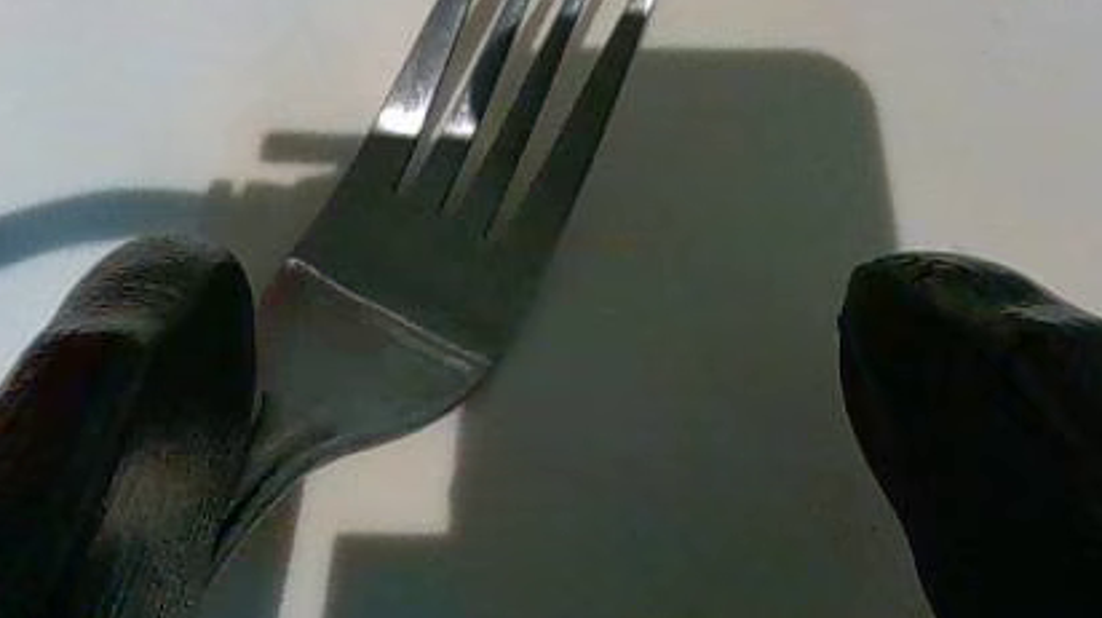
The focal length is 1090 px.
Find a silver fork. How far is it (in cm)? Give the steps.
Pixel: (397, 300)
Edges: (335, 188), (530, 299)
Apparent span = sqrt((530 - 335)^2 + (299 - 188)^2) = 224 px
True span ≈ 2.6 cm
Depth = focal length * true span / apparent span = 1090 * 2.6 / 224 = 12.7 cm
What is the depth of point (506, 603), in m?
0.103
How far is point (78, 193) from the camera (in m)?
0.124
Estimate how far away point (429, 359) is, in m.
0.114
